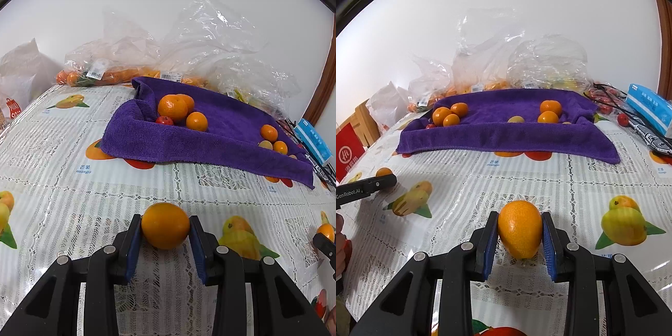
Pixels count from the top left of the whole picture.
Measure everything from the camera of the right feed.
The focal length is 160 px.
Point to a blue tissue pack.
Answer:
(656, 112)

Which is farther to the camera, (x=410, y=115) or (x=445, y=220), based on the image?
(x=410, y=115)

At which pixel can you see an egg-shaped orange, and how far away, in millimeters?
(520,229), 95 millimeters

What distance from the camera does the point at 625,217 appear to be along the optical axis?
0.12m

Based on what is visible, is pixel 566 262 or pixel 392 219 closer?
pixel 566 262

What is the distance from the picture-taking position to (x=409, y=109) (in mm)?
507

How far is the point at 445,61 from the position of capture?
0.50m

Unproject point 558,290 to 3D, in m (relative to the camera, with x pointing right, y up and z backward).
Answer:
(0.037, -0.088, -0.084)

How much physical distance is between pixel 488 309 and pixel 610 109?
39.6 cm

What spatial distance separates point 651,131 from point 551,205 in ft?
0.86

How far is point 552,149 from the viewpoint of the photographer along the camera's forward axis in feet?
0.68

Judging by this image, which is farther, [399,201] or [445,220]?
[399,201]

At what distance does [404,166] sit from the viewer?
243 millimetres

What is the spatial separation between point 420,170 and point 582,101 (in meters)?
0.34

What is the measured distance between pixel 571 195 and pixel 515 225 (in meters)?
0.08

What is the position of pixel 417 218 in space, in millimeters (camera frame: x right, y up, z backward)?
(-97, -54, -152)

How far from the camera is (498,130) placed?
0.689 ft

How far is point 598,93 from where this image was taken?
310mm

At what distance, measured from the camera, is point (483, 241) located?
0.08m
